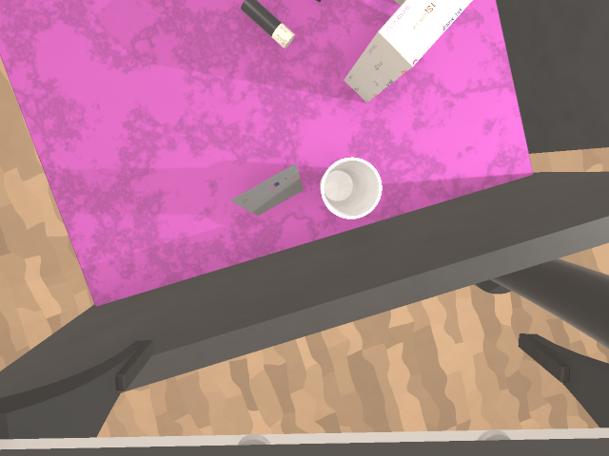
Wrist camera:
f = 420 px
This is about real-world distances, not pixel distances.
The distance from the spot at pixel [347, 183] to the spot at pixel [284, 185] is 13 centimeters.
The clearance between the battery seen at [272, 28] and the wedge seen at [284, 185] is 15 centimeters.
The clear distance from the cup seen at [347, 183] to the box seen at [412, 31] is 8 centimeters.
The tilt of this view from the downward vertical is 8 deg.
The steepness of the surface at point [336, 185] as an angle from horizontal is 0 deg.
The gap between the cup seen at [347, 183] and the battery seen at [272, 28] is 16 centimeters.
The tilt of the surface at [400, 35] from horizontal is 0 deg.
